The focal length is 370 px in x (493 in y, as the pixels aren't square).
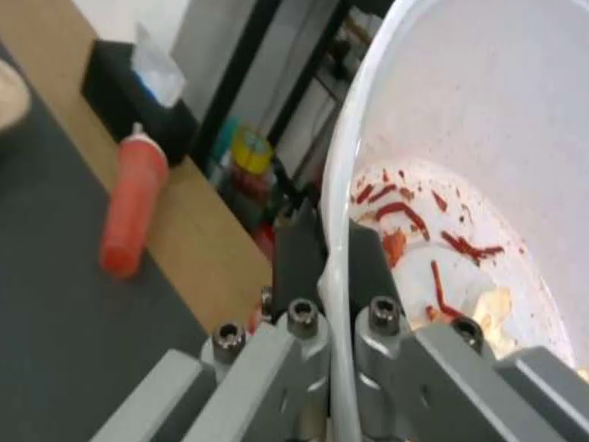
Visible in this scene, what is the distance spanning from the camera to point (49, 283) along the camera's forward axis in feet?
1.696

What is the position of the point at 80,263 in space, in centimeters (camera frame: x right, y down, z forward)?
(-33.2, 4.9, 56.1)

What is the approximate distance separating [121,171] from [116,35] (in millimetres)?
380

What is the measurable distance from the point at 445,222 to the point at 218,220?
2.081 feet

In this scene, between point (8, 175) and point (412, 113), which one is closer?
point (412, 113)

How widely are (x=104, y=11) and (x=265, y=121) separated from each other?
0.695m

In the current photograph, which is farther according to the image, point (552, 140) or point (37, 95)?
point (37, 95)

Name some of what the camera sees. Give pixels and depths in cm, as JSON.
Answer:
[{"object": "white bowl", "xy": [527, 136], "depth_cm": 23.0}]

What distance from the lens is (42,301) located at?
1.641ft

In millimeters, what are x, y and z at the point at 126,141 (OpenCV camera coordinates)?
(-298, -106, 643)

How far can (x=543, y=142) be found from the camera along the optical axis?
0.229 metres

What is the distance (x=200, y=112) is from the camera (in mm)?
1044

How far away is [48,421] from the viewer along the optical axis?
43.8cm

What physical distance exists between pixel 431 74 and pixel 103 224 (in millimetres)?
581

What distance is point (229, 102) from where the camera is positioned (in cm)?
96.4

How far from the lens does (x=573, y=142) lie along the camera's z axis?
0.223 m

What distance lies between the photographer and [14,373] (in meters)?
0.440

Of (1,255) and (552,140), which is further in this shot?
(1,255)
